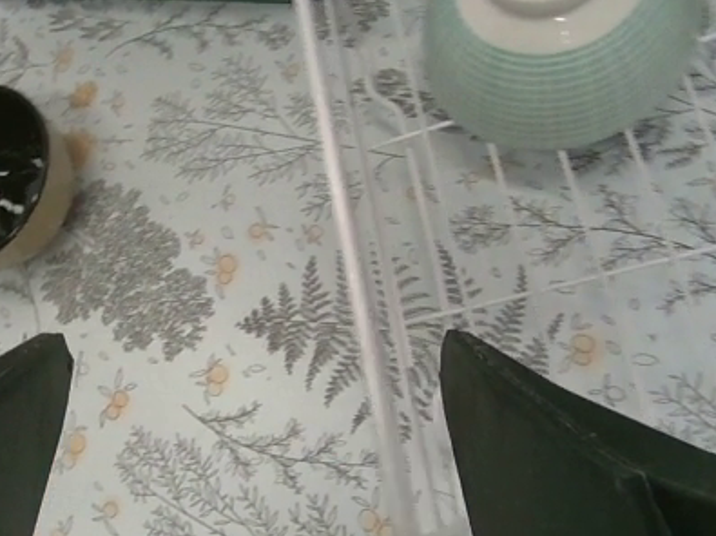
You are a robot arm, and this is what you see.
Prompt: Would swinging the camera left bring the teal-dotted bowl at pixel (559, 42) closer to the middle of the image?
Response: no

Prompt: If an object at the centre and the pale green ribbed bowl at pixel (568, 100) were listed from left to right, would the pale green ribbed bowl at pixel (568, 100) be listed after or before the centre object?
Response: after

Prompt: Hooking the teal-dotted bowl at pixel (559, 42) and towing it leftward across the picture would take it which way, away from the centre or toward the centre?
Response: toward the centre

